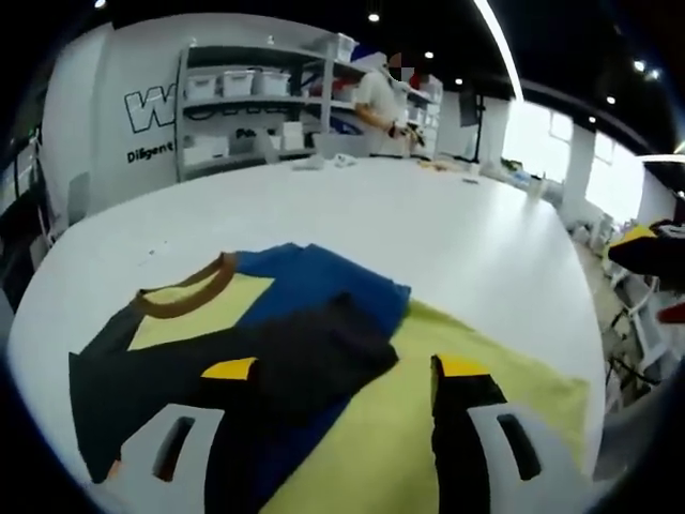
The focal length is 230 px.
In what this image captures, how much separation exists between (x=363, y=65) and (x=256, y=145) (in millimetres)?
2424

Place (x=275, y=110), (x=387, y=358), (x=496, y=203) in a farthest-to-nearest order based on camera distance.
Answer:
(x=275, y=110)
(x=496, y=203)
(x=387, y=358)

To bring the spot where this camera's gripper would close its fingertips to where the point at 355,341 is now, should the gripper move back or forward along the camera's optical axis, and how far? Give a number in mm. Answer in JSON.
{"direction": "forward", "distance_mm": 47}

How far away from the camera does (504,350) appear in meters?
0.165

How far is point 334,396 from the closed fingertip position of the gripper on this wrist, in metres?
0.043

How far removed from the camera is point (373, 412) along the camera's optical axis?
12.4 cm

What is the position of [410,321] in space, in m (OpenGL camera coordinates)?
(0.058, -0.059, -0.199)

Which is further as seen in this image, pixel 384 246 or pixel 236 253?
pixel 384 246

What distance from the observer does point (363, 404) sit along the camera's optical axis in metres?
0.130

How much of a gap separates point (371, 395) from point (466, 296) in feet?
0.541

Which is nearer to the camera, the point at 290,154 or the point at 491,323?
the point at 491,323

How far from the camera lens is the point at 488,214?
0.539 m

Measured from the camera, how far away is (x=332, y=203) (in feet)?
1.552

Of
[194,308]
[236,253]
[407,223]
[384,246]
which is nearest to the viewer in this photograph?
[194,308]

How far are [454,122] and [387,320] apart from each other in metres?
5.868

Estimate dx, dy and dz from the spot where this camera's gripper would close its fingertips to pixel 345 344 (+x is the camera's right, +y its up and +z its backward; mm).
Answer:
(0, -17, -44)

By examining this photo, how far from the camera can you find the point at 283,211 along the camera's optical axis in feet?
1.374

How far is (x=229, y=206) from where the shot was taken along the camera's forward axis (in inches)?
17.44

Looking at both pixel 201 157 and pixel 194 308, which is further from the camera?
pixel 201 157

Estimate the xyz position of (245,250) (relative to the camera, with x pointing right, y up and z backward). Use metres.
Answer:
(-0.139, 0.010, -0.289)

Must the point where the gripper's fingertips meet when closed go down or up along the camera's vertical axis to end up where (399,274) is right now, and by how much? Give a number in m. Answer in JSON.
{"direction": "up", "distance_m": 0.030}

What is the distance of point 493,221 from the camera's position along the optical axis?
49.2 centimetres

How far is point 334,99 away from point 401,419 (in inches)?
128.52

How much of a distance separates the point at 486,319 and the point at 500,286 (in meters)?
0.082

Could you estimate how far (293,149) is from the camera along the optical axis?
2098 mm

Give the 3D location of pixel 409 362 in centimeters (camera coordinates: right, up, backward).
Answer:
(4.8, -8.3, -16.1)

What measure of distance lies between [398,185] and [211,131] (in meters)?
2.268
